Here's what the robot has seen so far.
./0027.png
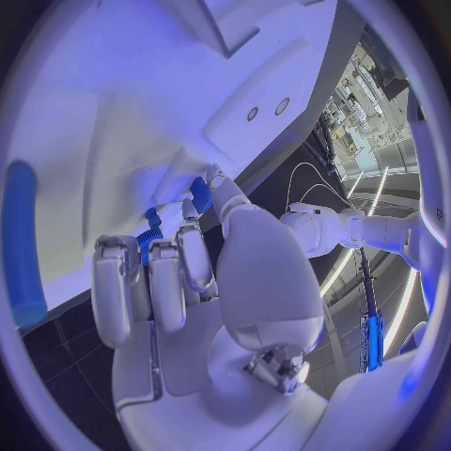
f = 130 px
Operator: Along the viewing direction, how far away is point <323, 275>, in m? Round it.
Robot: 1.06 meters
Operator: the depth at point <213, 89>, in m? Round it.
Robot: 0.06 meters
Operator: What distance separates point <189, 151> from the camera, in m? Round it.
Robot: 0.10 meters
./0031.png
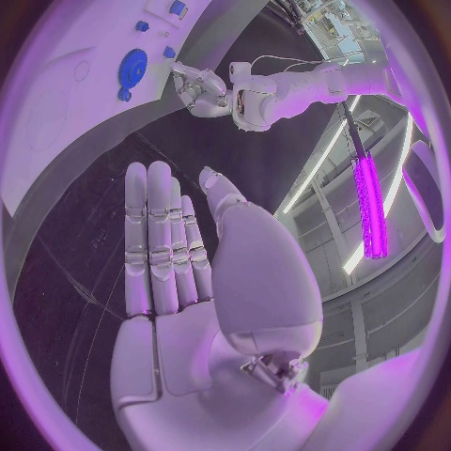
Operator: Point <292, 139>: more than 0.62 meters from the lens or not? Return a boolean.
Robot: true
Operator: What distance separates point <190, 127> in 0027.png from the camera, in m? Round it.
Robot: 0.08 meters
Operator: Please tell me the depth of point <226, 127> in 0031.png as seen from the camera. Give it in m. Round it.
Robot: 0.91 meters
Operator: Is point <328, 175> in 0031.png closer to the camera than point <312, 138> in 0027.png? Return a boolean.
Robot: false
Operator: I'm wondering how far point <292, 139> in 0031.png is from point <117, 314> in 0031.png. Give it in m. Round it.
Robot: 1.69 meters
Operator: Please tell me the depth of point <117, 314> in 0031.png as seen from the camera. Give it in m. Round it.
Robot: 0.44 meters
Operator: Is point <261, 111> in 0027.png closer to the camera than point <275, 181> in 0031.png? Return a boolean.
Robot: true
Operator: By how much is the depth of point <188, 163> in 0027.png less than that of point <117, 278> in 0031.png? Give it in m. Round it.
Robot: 0.40 meters
